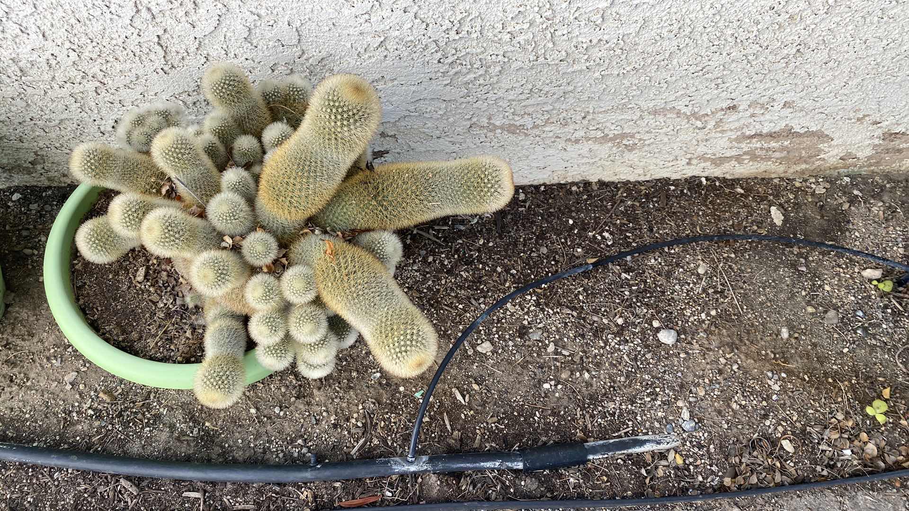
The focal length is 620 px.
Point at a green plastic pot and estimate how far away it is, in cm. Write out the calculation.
Location: (80, 325)
Edge pixels: (47, 237), (173, 386)
Apparent size = √((173 - 47)² + (386 - 237)²) = 195 px
Physical size ≈ 15.0 cm
Depth = focal length · physical size / apparent size = 620 · 15.0 / 195 = 47.7 cm
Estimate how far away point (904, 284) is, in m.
0.625
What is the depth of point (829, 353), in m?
0.593
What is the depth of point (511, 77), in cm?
52.3
